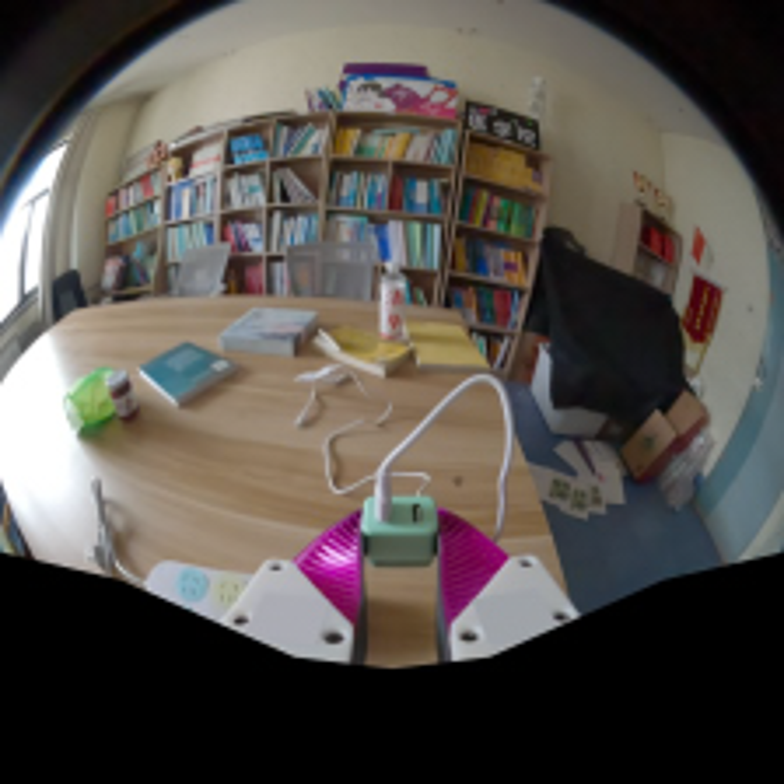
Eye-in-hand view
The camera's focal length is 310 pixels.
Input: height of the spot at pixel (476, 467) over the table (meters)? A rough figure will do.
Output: Approx. 0.00 meters
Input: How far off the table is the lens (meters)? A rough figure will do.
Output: Approx. 0.33 meters
